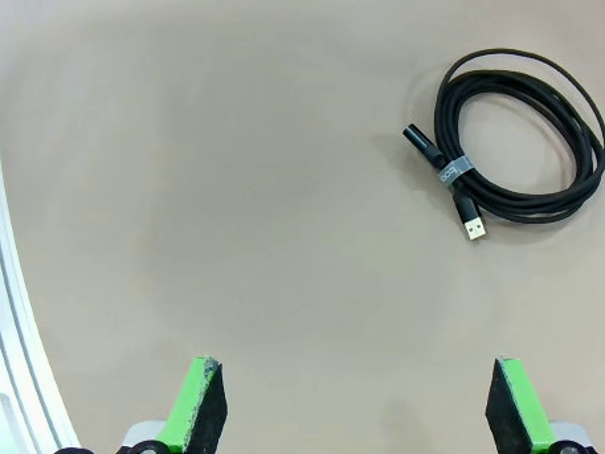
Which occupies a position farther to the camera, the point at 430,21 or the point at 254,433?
the point at 430,21

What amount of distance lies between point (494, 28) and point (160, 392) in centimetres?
38.8

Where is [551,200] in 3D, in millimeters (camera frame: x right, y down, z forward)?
(165, -19, 288)

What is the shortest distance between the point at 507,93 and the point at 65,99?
0.366 meters

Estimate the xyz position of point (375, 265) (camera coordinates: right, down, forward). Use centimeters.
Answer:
(4.7, 2.5, 30.4)

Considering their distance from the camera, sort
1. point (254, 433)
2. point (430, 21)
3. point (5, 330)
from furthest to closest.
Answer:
point (5, 330), point (430, 21), point (254, 433)

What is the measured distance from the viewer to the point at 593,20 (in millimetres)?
371

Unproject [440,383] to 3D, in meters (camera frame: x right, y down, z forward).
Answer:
(0.084, 0.097, 0.275)

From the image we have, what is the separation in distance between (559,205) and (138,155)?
0.305 meters

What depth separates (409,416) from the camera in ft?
0.886

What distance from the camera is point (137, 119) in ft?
1.161

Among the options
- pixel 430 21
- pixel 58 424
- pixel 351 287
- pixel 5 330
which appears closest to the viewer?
pixel 351 287

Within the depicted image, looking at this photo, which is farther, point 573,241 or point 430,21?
point 430,21

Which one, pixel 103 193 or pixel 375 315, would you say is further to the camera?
pixel 103 193

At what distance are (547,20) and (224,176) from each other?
12.64 inches

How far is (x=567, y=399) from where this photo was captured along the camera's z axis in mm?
264

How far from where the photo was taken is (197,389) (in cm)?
11.5

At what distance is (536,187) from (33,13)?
50.5 cm

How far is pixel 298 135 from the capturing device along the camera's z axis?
0.339 meters

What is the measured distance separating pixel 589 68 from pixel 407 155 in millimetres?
200

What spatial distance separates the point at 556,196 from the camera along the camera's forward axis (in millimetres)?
288

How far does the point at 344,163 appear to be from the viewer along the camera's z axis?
0.330 m

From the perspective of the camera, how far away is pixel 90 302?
0.307m
